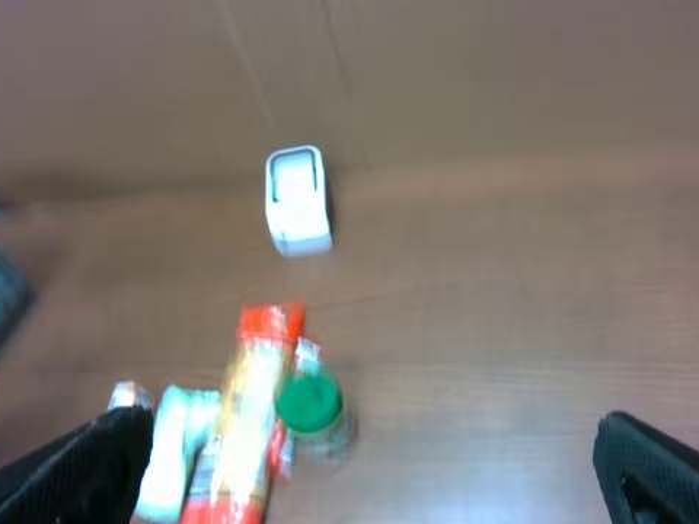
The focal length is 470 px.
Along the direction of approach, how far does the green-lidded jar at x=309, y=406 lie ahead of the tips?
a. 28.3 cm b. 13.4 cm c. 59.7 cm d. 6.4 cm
a
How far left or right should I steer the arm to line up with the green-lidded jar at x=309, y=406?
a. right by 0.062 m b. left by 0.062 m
b
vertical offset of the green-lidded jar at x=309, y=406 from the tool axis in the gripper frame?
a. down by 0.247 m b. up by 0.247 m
a
